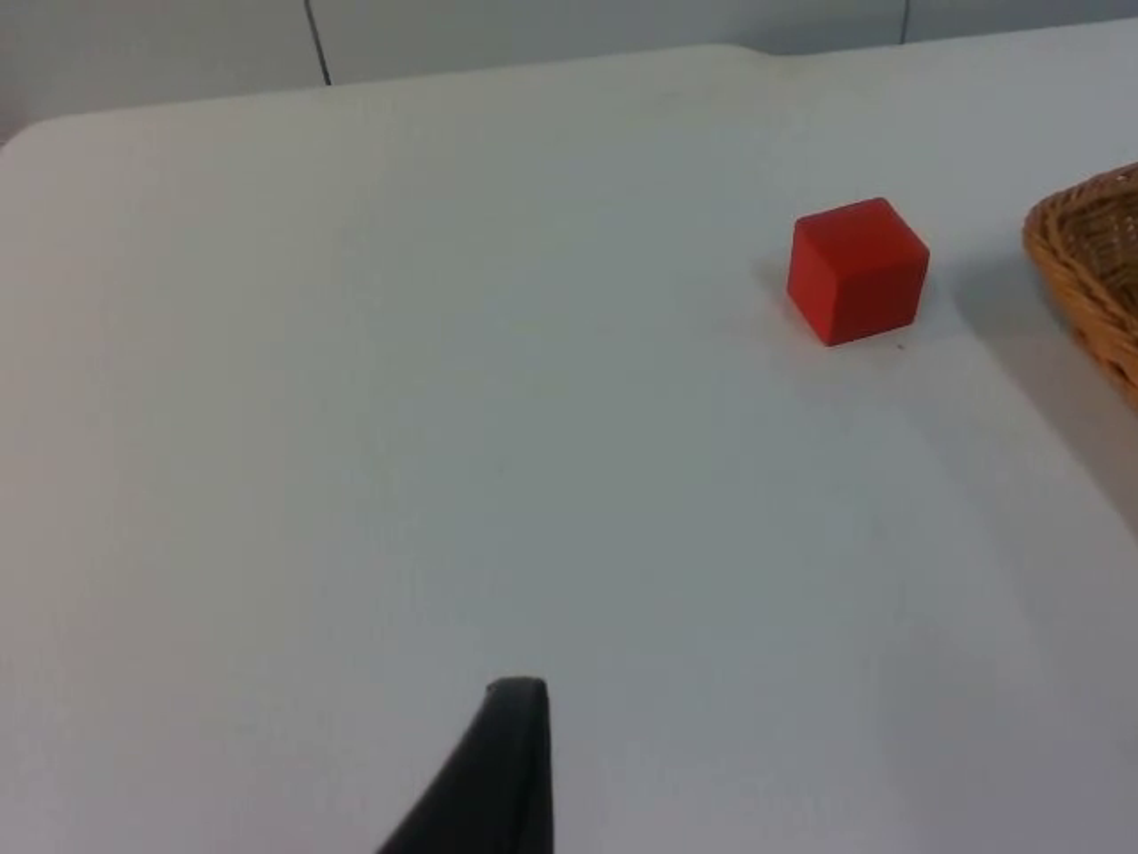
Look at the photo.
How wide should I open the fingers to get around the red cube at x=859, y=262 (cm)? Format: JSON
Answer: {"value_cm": 7.3}
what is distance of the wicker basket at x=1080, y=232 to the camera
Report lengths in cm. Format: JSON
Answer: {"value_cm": 53.1}
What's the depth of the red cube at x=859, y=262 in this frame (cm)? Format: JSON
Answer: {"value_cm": 52.6}
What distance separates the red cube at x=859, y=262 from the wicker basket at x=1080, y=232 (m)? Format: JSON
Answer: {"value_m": 0.108}
